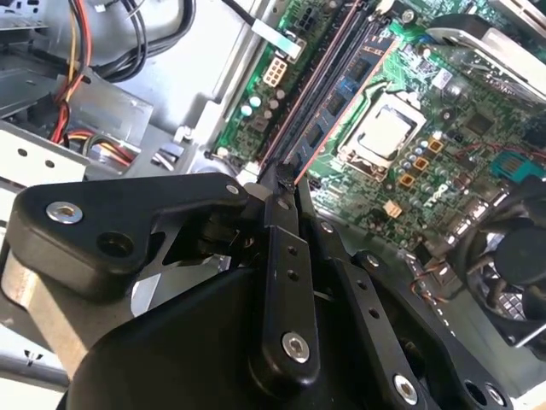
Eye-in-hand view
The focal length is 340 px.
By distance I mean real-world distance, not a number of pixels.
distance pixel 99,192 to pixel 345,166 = 0.25 m
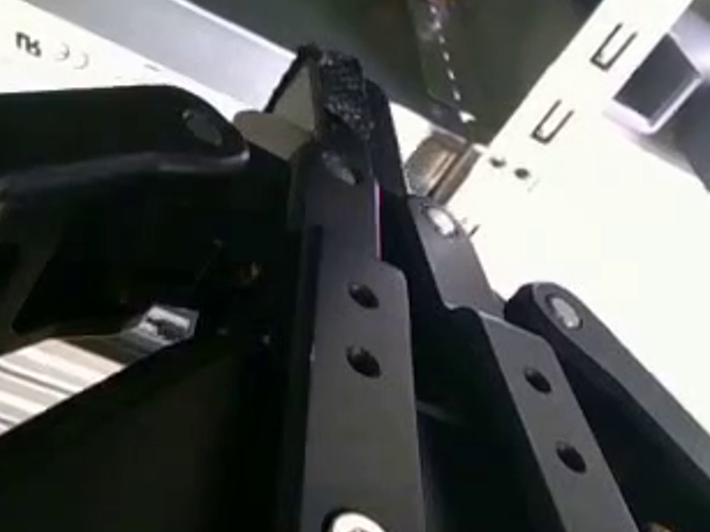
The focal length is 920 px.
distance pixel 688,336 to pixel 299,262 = 0.44 m
